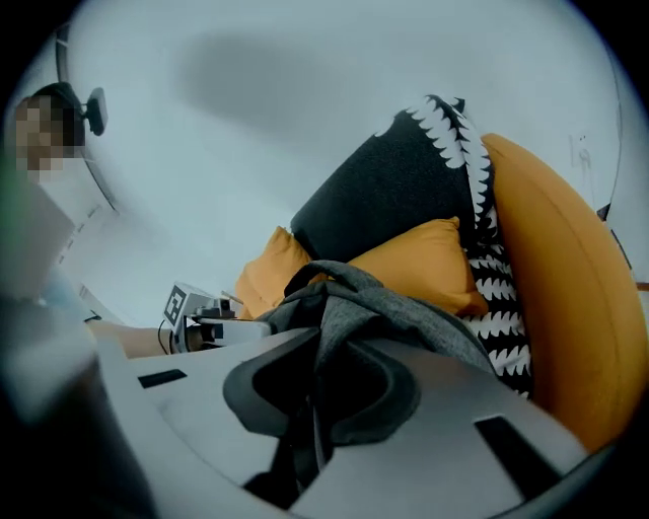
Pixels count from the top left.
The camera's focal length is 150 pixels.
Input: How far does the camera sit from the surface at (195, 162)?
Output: 37.9 centimeters
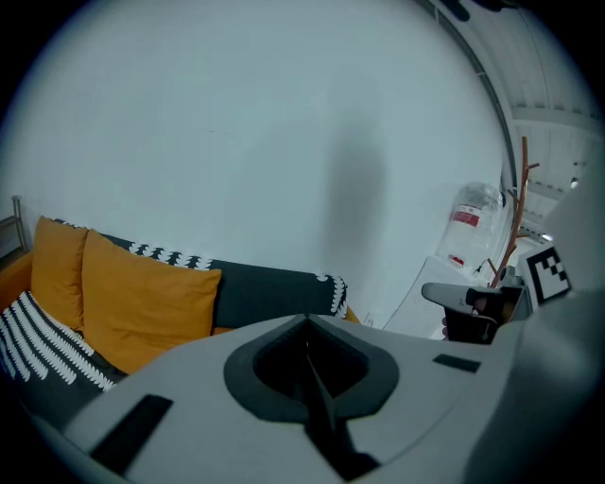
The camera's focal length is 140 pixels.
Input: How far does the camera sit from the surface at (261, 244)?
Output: 44.1 centimeters
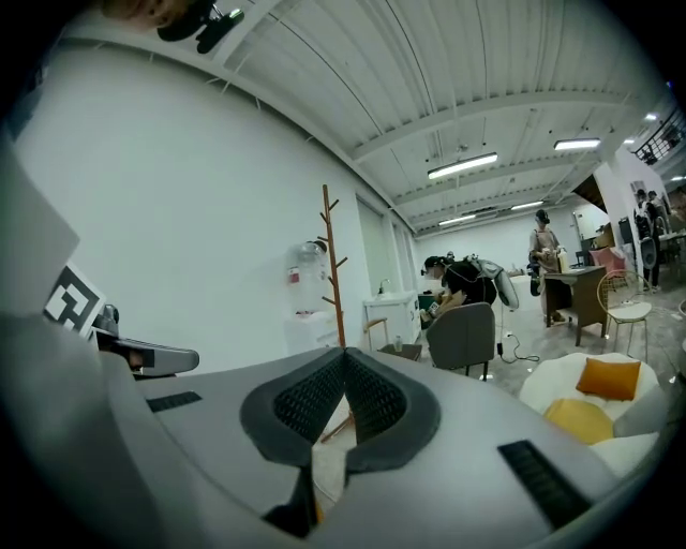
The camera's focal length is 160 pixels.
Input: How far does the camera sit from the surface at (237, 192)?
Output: 90.9 centimeters
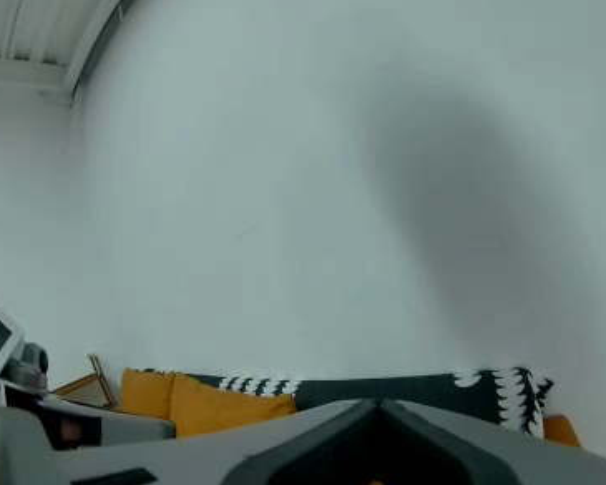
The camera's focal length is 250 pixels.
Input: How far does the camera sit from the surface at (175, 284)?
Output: 83.1 centimeters
